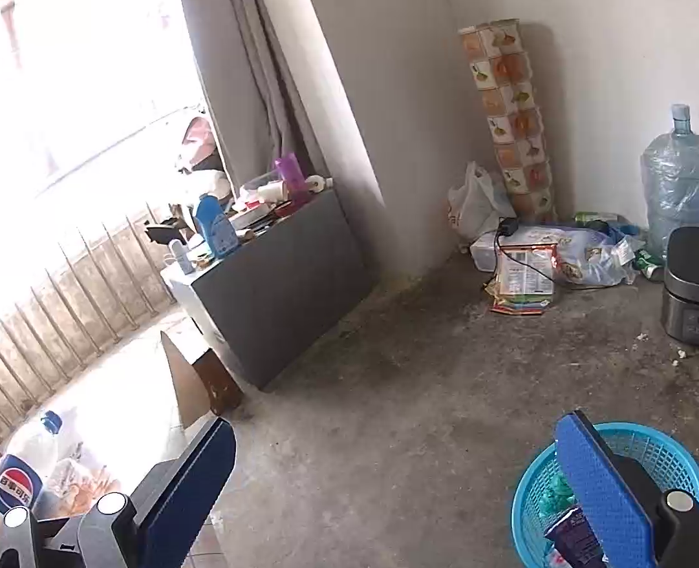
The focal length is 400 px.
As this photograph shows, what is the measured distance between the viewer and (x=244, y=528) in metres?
0.764

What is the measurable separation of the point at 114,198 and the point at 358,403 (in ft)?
6.431

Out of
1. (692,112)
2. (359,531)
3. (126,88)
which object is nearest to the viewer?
(359,531)

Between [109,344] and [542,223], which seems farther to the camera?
[109,344]

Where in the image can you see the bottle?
[18,477]

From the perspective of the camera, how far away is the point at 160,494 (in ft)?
0.243

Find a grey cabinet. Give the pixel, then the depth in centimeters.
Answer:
(280, 270), 119.9 centimeters

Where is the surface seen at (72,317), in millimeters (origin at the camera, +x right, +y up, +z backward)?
(-1719, -170, -2016)

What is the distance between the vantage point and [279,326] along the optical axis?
121.9 centimetres

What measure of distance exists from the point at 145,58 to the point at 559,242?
98.07 inches

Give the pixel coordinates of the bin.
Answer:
[567, 534]

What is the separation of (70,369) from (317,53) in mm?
2278

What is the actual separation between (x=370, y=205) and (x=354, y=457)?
846mm

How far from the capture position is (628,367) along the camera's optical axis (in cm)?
71.7

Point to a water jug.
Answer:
(685, 174)

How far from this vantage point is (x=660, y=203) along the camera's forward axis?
839 millimetres

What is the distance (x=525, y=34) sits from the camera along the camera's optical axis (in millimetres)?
1094

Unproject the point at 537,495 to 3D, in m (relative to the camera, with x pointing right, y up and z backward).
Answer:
(0.240, -0.275, -0.422)

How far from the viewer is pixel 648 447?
386 mm

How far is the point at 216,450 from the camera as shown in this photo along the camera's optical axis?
97mm

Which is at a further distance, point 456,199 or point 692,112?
point 456,199
